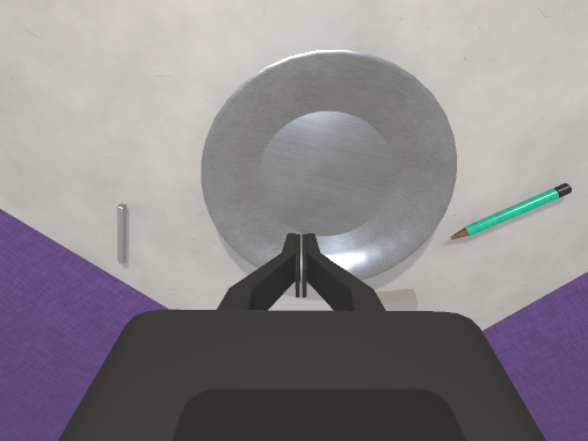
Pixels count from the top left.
How far does the plate at (329, 161) lie from the point of view of this shot?
25.5 cm

What's the distance from my viewpoint to the pen at (514, 211)?
26.9 cm

From the camera's point of view, which is nearer: point (201, 134) or point (473, 260)?
point (201, 134)

Which is closer to where the photo was taken from, point (477, 218) or point (415, 153)?
point (415, 153)

Report the depth value at point (547, 356).
36.6 cm

I need to know: is point (16, 56) over 50 cm from the camera? Return a boolean.
false

Give me the range from the camera to point (176, 221).
28.9 cm

I want to know how far the pen at (514, 211) is from point (415, 153).
9.9 cm

